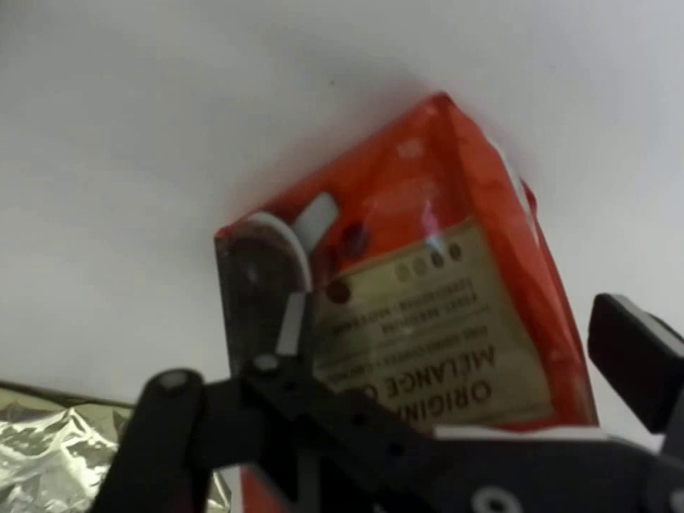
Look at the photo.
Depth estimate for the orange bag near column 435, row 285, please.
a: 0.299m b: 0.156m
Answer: b
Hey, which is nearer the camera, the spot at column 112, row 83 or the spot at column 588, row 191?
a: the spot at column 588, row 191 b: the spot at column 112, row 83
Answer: b
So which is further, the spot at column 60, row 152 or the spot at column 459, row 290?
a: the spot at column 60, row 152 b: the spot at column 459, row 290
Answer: a
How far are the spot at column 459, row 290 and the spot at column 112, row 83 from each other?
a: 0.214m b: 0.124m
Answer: b
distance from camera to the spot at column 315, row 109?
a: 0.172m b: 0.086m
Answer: a
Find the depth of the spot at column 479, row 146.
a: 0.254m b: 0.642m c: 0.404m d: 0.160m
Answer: d
